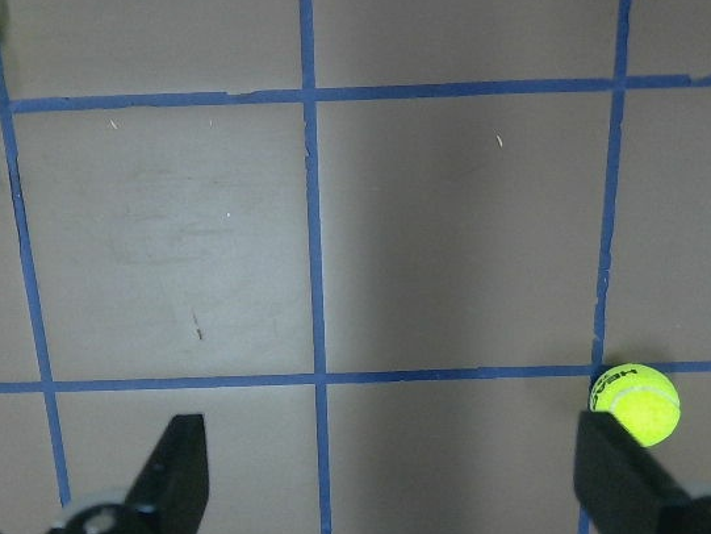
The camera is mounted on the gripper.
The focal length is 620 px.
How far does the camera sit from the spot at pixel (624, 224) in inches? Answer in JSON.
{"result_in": 19.9}

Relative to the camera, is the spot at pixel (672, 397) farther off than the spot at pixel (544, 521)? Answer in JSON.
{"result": false}

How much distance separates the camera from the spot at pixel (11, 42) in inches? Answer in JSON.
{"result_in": 18.3}

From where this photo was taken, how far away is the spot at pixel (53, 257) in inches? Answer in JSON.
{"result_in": 19.9}

